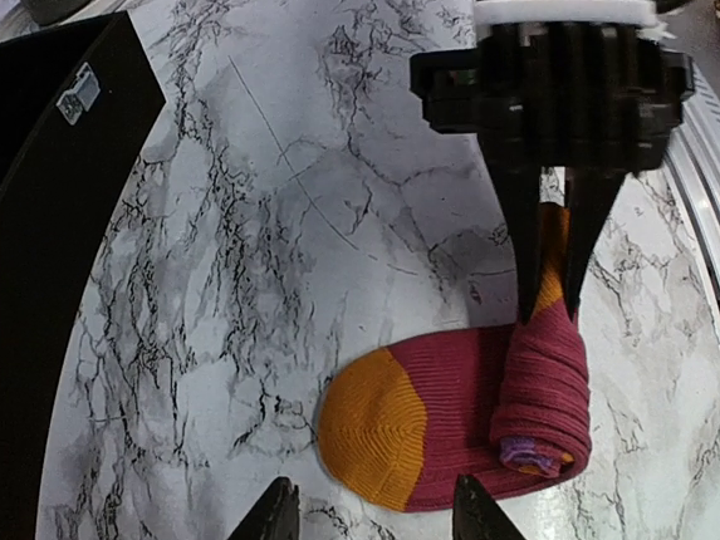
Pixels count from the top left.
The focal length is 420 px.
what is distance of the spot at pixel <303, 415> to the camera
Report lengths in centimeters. 16.8
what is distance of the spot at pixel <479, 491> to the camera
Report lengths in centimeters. 7.9
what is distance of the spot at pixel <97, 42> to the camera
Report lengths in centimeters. 17.1
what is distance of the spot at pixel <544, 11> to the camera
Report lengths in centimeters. 5.0
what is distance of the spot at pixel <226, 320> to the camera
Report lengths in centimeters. 18.7
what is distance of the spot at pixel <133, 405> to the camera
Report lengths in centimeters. 16.9
